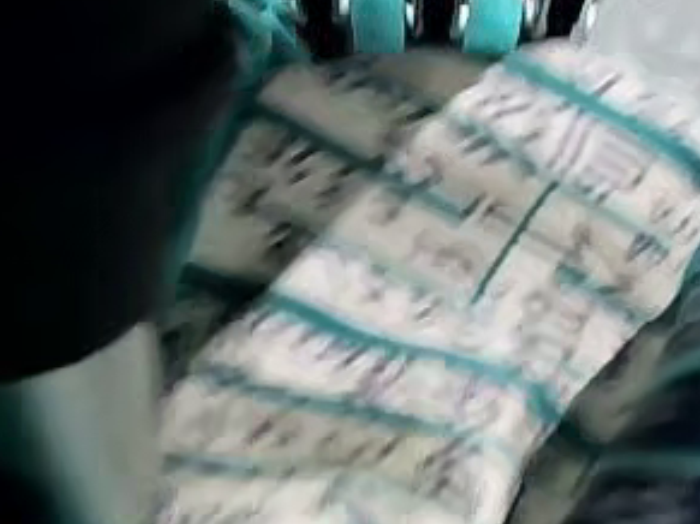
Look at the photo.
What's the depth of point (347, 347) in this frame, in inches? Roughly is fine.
5 inches
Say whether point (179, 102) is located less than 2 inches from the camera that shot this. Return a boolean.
false
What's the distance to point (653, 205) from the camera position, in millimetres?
136 millimetres
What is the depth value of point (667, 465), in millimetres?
107 millimetres
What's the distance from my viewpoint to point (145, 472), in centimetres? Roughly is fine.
9 centimetres
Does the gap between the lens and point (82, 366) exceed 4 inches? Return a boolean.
false
